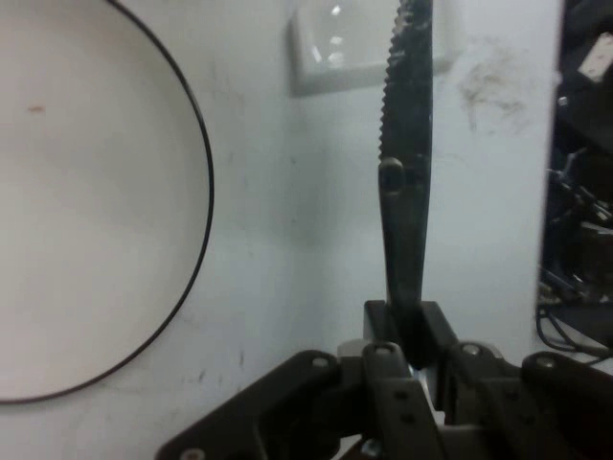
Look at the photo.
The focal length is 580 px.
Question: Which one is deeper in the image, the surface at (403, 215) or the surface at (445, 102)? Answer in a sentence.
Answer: Comparing how far the surface at (445, 102) and the surface at (403, 215) are from the camera, the farther is the surface at (445, 102).

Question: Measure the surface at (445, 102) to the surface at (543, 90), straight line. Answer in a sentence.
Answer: The distance of the surface at (445, 102) from the surface at (543, 90) is about 0.046 m.

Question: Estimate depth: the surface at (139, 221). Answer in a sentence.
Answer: Relative to the camera, the surface at (139, 221) sits at a depth of 0.267 m.

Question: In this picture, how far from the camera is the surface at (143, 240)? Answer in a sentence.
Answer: The surface at (143, 240) appears at a camera distance of 0.267 m.

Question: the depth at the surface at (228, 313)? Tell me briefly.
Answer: The depth at the surface at (228, 313) is 0.275 m.

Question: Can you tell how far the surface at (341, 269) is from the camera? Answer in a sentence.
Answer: The estimated depth of the surface at (341, 269) from the camera is 0.277 m.

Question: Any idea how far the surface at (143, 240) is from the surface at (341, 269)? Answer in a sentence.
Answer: The distance from the surface at (143, 240) to the surface at (341, 269) is 0.093 m.

